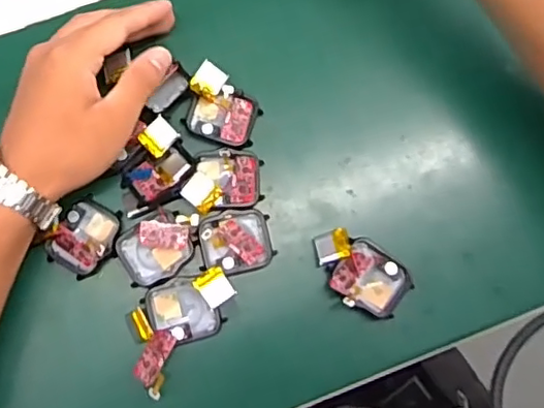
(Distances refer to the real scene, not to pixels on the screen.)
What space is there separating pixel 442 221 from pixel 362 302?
0.075 metres

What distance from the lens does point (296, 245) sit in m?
0.399

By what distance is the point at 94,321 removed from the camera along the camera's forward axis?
15.08 inches

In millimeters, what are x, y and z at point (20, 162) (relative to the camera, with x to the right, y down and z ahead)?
(-140, -23, 327)

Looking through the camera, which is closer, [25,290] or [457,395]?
[25,290]

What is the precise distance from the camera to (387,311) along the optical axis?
15.43 inches

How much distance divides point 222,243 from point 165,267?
0.039 m

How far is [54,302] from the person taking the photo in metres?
0.376

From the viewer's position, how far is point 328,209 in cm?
40.3

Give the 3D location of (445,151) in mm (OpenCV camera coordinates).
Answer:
(114, -36, 415)

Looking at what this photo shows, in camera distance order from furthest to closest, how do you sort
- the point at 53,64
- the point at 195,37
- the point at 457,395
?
the point at 457,395, the point at 195,37, the point at 53,64

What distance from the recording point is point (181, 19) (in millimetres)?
404

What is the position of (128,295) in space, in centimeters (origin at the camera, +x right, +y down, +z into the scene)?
(-9.1, 5.8, 38.7)

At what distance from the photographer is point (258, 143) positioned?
40.8 centimetres

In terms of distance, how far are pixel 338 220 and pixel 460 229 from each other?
0.078 m

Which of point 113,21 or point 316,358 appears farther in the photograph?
point 316,358

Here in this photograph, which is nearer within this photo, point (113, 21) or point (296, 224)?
point (113, 21)

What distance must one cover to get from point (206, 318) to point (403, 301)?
0.405 feet

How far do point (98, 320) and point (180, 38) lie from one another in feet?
0.632

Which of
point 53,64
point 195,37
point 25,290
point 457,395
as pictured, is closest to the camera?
point 53,64

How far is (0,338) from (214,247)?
0.140m

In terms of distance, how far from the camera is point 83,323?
1.250 ft

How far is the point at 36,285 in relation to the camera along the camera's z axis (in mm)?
371
